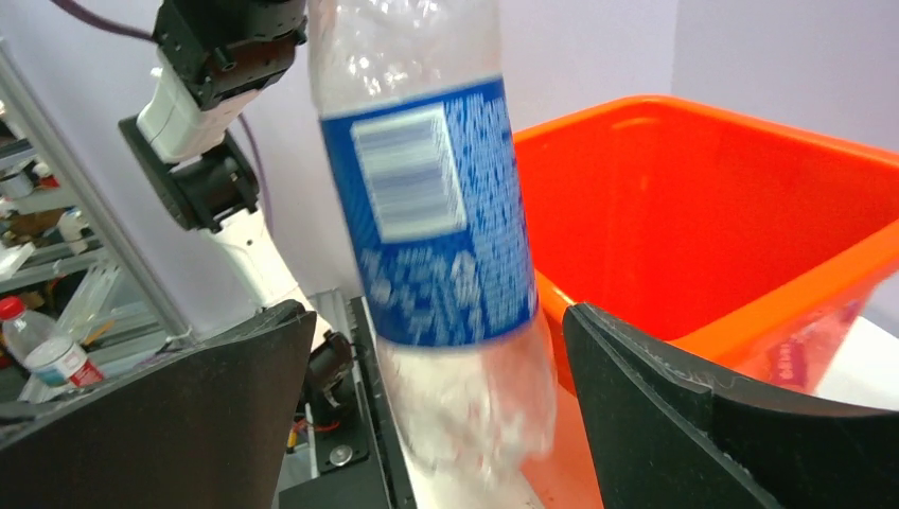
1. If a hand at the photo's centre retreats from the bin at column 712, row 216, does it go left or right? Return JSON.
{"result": "left"}
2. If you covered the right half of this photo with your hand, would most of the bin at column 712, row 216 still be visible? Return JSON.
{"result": "no"}
